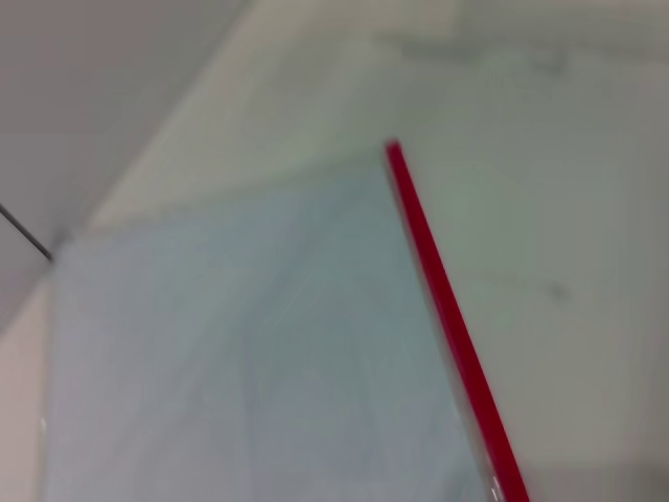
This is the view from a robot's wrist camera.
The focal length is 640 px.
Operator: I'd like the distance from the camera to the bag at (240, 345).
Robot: 348 mm
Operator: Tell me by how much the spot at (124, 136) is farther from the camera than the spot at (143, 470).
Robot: 107 mm
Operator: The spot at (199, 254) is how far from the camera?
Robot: 386 mm
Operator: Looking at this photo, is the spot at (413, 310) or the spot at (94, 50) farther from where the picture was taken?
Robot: the spot at (94, 50)
